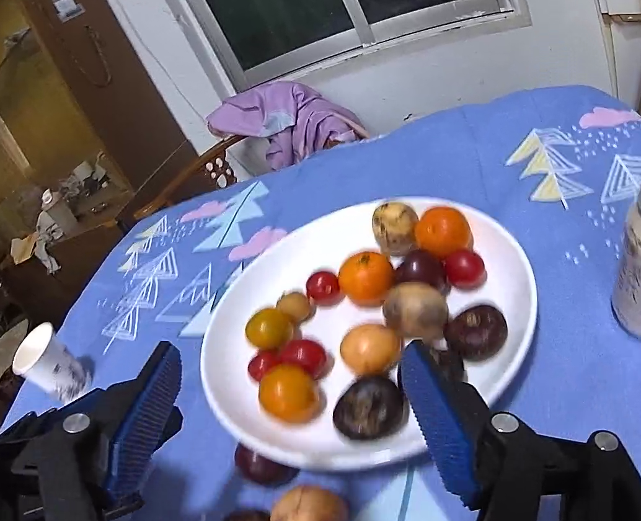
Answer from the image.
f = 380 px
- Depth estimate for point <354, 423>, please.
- around 8.2 in
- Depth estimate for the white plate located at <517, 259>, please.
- around 9.8 in
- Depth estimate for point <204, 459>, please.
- around 10.3 in
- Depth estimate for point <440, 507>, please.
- around 7.1 in
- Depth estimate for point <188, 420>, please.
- around 11.7 in
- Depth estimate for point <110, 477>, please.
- around 2.3 in
